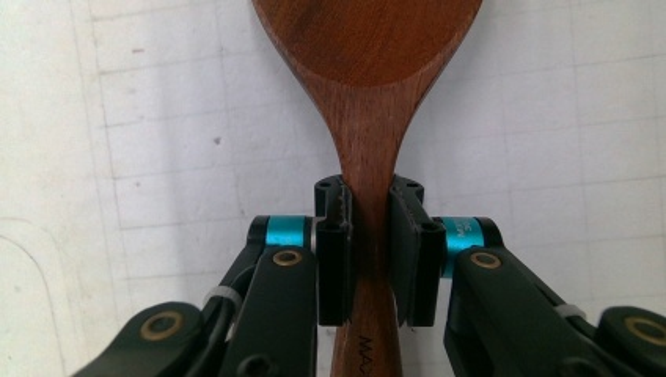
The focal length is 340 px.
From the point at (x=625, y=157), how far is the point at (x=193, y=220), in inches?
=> Approximately 6.0 in.
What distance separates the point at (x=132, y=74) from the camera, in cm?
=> The camera is 12.6 cm from the point at (x=132, y=74).
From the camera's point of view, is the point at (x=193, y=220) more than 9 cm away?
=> yep
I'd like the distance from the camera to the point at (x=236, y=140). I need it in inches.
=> 4.9 in.
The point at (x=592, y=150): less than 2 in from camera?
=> nope
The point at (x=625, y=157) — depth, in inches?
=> About 4.5 in from the camera.
